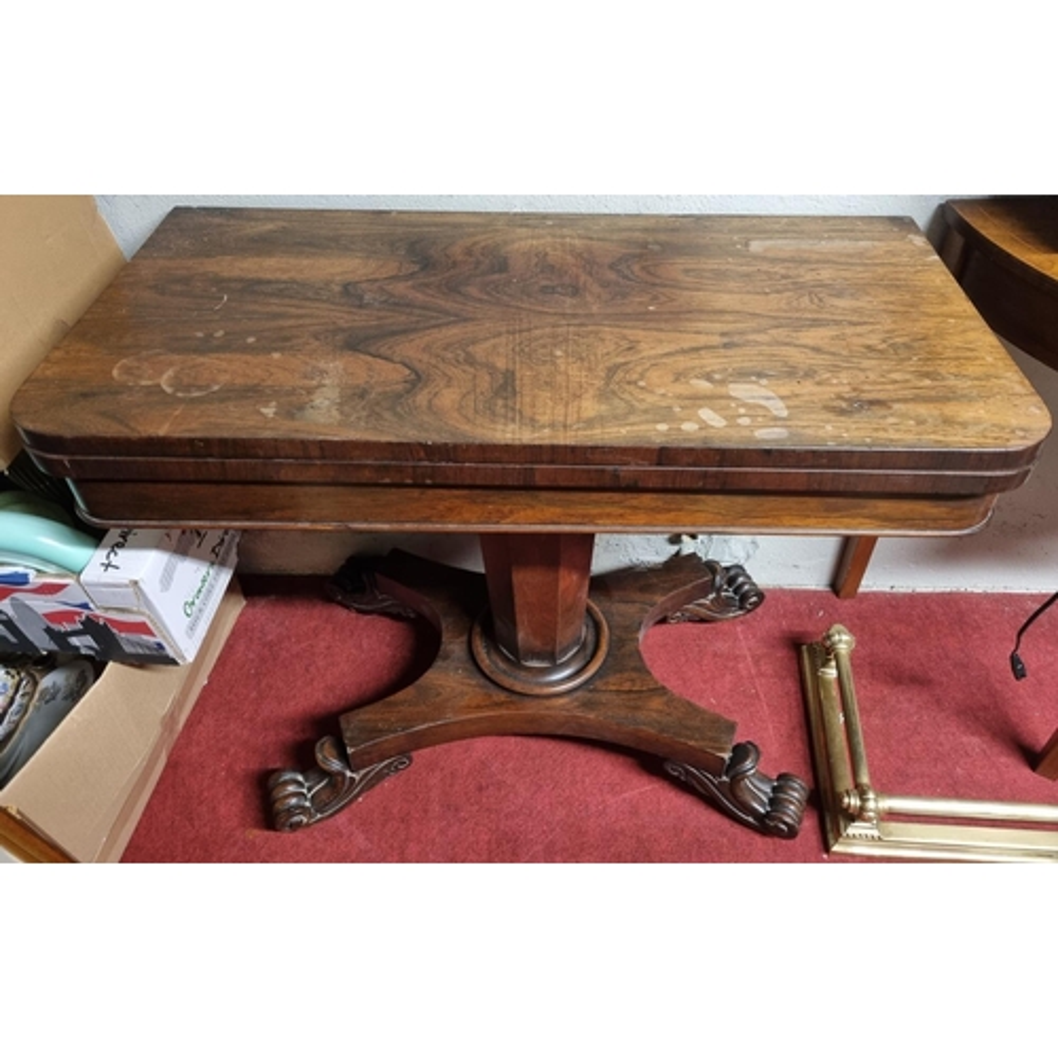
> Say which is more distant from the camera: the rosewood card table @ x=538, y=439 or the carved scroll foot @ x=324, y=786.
The carved scroll foot.
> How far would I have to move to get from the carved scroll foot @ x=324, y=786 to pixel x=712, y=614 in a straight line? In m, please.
~0.56 metres.
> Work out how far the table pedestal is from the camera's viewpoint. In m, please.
~1.35 metres.
